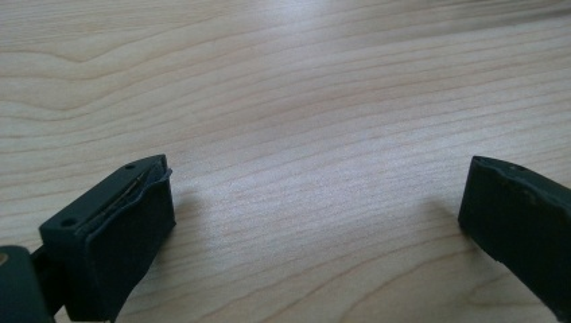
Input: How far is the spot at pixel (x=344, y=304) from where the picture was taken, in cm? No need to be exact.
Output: Somewhere near 9 centimetres.
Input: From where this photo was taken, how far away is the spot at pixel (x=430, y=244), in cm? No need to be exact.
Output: That's 10 centimetres.
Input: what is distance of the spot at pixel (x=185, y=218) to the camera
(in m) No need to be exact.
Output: I'd estimate 0.10 metres.
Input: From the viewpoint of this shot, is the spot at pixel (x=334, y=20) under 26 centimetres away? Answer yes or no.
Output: Yes.
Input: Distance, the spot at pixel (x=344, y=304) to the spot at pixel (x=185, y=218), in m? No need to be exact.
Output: About 0.06 metres, straight-line.
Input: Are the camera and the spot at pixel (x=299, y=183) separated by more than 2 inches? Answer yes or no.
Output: Yes.
